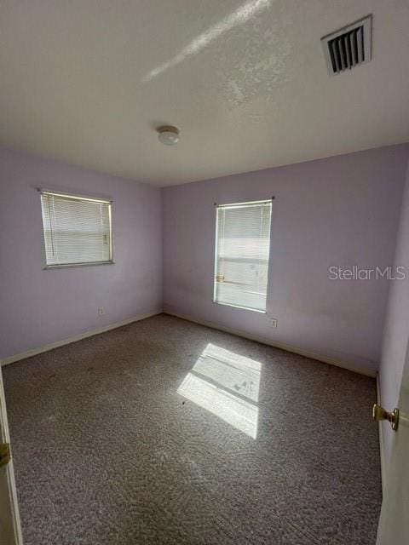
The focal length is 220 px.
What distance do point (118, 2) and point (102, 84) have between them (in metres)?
0.56

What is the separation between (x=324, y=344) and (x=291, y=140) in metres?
2.30

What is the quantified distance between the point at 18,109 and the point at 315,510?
10.6 feet

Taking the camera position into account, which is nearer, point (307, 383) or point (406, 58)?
point (406, 58)

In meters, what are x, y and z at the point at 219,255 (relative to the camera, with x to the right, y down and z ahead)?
(0.24, -0.26, 3.47)

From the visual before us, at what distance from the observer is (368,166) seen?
2.24 m

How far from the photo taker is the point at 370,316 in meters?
2.37

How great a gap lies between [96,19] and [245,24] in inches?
25.9

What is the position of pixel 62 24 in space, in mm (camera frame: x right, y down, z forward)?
(-639, -1119, 983)

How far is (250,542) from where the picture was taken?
1.05m

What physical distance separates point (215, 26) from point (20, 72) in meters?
1.15

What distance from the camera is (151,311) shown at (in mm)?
4188

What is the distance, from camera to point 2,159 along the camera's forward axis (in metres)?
2.31

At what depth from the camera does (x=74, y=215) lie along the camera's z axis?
294 cm

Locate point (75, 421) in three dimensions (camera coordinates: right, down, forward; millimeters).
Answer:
(-1017, 1172, 1720)

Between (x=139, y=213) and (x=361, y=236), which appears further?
(x=139, y=213)

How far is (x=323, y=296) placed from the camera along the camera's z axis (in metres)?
2.62

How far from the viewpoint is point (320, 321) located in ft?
8.73

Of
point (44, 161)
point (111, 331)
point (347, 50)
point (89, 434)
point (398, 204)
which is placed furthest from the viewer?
point (111, 331)

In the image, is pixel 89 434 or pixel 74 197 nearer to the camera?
pixel 89 434

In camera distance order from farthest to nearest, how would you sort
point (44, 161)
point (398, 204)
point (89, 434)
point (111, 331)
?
point (111, 331) → point (44, 161) → point (398, 204) → point (89, 434)

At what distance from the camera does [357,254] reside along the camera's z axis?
2375mm

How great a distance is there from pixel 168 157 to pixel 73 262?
6.19ft
